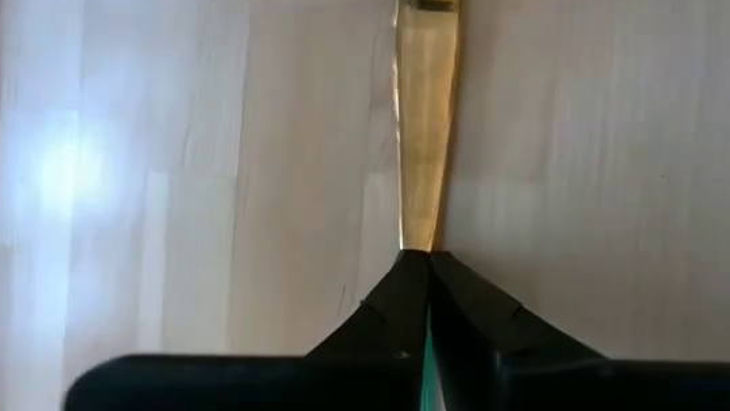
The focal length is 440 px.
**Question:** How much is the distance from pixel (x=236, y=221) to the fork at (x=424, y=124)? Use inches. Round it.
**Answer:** 3

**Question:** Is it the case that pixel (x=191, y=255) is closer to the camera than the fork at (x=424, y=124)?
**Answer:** No

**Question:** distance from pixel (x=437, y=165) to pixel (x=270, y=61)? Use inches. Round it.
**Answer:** 3

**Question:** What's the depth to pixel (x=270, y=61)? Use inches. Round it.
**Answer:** 6

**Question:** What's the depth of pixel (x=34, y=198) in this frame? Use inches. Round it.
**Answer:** 8

